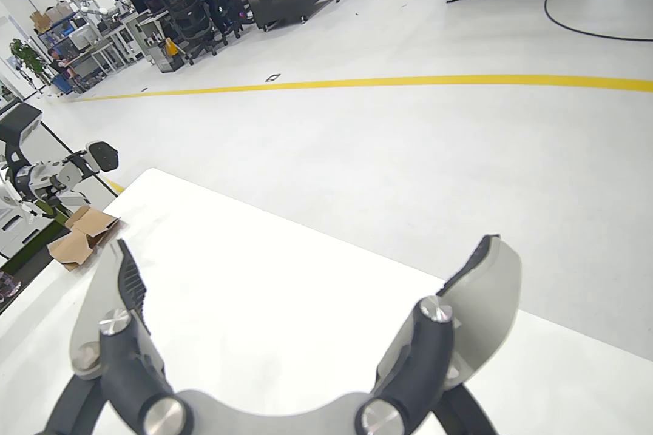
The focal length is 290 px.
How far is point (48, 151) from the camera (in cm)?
136.2
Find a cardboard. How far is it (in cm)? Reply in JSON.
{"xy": [90, 226], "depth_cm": 62.0}
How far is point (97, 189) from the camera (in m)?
1.508
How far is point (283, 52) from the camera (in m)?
2.943
